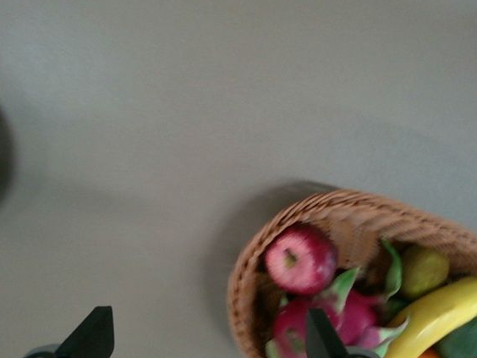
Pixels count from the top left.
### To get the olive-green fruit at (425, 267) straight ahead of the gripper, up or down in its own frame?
Move the gripper down.

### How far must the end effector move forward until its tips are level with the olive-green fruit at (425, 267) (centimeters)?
About 20.2 cm along the axis.

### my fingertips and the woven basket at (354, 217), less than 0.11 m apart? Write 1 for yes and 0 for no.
0

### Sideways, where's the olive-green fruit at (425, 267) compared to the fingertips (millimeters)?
Looks like 231 mm right.

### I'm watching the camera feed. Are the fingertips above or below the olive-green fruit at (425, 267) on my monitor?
The fingertips appear below the olive-green fruit at (425, 267) in the photo.

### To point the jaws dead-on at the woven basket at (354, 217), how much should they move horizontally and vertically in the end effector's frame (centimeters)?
Shift 15.5 cm right and 2.5 cm up.

